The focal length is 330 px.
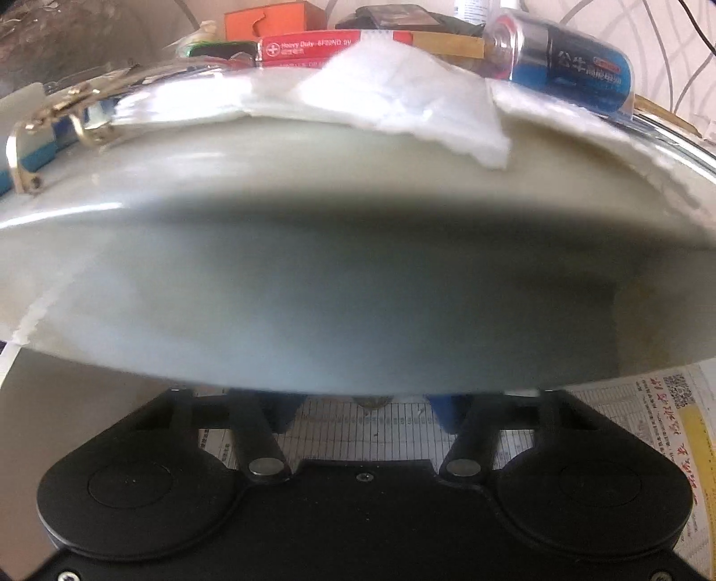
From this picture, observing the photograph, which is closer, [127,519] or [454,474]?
[127,519]

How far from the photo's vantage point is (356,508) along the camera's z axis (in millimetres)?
49

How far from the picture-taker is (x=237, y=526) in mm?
43

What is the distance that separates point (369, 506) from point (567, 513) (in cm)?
3.6

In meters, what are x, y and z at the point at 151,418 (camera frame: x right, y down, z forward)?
(-0.058, 0.036, 0.073)

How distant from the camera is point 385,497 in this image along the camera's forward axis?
0.052 metres

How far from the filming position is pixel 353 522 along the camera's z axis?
46 millimetres

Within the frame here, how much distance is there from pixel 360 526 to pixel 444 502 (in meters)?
0.016

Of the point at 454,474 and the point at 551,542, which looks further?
the point at 454,474

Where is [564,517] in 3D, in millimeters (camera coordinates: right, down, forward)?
(34, 39, 39)

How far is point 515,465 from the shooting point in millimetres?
56

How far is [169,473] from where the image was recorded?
50mm

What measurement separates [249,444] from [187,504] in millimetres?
23

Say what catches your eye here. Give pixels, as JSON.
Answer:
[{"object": "large blue battery", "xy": [573, 67]}, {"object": "red battery", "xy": [309, 47]}]

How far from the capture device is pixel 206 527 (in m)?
0.040

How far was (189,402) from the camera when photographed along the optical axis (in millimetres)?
79

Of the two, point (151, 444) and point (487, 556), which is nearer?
point (487, 556)
